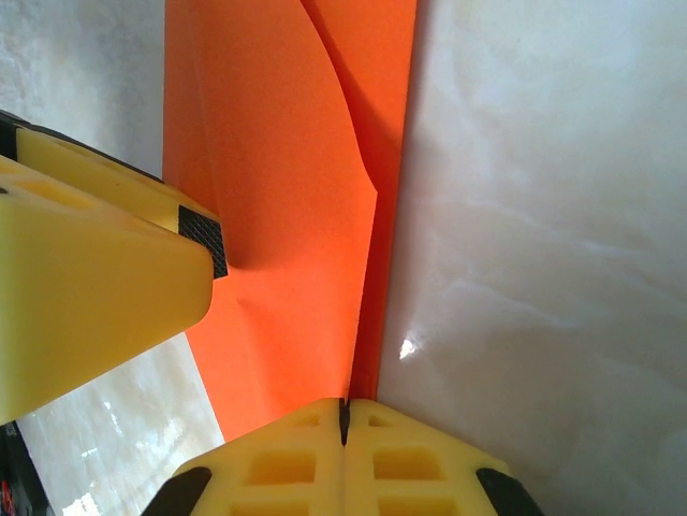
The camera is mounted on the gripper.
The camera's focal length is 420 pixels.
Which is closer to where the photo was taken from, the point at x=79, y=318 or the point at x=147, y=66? the point at x=79, y=318
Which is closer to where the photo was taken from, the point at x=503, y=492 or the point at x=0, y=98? the point at x=503, y=492
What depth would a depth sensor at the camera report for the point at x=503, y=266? 7.0cm
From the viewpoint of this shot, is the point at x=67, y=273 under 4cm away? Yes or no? no
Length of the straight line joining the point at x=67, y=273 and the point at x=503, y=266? 6.9cm
